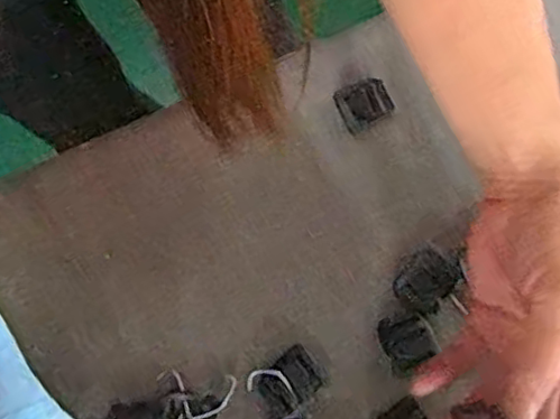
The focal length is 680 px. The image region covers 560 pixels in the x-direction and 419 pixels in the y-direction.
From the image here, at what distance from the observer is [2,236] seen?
43.9 centimetres

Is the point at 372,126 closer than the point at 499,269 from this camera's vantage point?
No

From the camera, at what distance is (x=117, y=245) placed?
43.5 centimetres

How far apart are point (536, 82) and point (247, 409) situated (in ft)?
0.778

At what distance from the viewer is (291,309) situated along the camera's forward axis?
0.414m

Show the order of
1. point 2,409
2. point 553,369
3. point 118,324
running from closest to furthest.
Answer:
point 553,369
point 2,409
point 118,324

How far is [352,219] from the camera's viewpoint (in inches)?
16.79

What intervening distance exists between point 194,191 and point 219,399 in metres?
0.126

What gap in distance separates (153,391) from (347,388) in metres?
0.110

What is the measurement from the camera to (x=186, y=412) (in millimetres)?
398

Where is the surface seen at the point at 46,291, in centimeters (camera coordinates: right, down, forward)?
(-13.8, 4.8, 42.7)

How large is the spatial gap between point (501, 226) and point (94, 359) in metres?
0.244

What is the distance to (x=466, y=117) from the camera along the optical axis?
1.012 ft

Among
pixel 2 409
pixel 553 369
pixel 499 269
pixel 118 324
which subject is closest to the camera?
pixel 553 369

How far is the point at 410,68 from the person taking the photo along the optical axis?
452mm

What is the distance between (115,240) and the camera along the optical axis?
1.430 ft

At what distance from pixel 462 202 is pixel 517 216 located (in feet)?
0.370

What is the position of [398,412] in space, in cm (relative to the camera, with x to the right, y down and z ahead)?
(6.7, 11.3, 38.6)

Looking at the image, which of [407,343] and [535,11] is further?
[407,343]

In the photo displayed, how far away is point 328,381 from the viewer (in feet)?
1.304

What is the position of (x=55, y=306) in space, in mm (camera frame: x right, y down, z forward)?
(-132, 57, 424)

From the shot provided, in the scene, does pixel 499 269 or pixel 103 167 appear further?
pixel 103 167

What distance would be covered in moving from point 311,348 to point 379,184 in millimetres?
110
